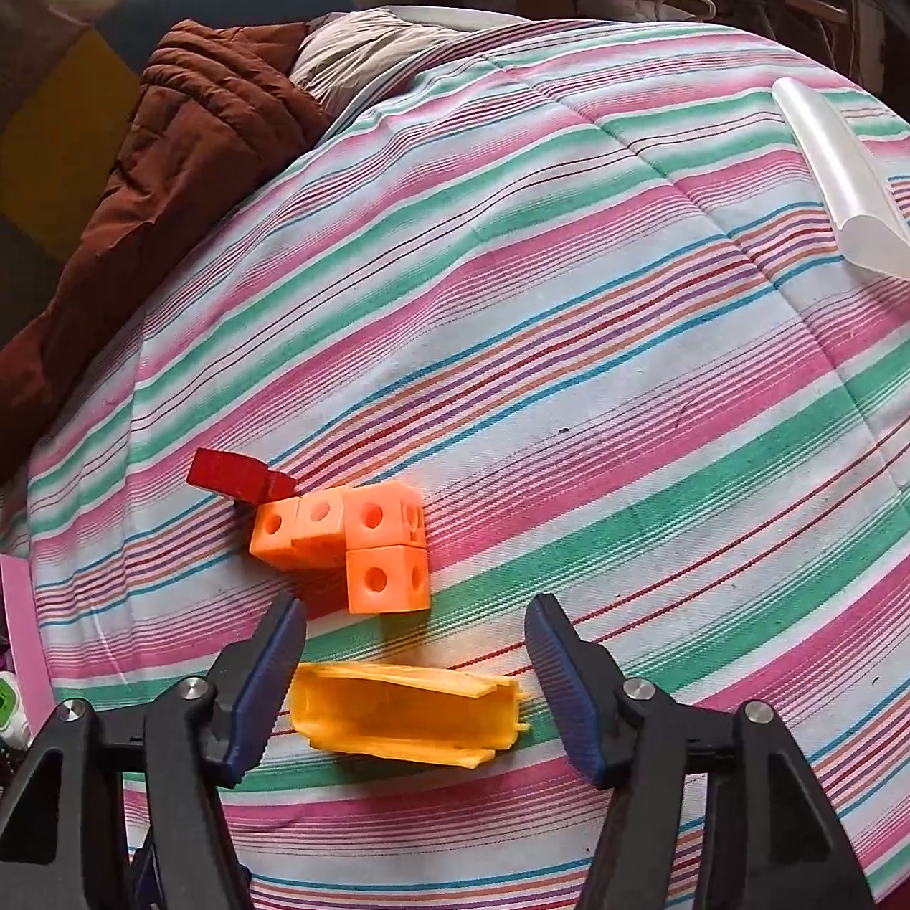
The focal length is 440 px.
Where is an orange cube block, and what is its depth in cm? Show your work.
Pixel: (386, 579)
Edge pixels: (347, 583), (428, 576)
Span in the image = sqrt((428 - 347)**2 + (583 - 576)**2) = 81 px
Actual span ~ 2.5 cm
Depth = focal length * actual span / span in the image = 440 * 2.5 / 81 = 13.6 cm
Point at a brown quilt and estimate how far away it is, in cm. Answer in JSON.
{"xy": [254, 119], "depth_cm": 24.5}
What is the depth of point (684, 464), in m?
0.118
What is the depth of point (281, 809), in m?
0.133
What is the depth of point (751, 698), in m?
0.088
